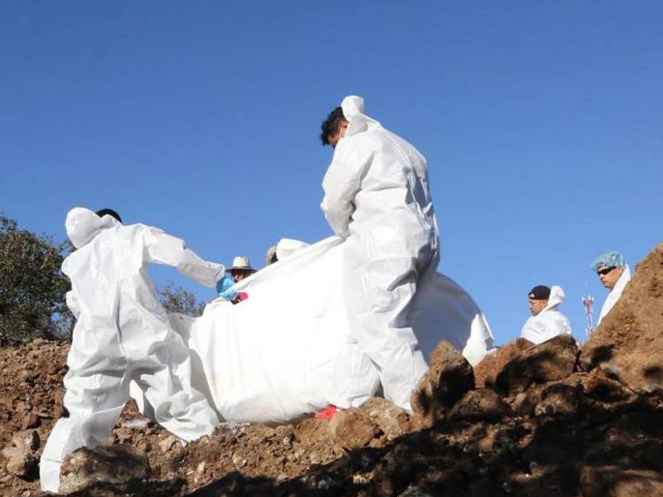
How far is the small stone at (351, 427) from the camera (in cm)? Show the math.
Edges: (329, 430), (379, 430)
Physical span ~ 26.0 cm
Apparent span = 379 - 329 = 50 px
Focal length ~ 1010 px
Distance from the camera = focal length * physical span / apparent span = 1010 * 26.0 / 50 = 525.2 cm
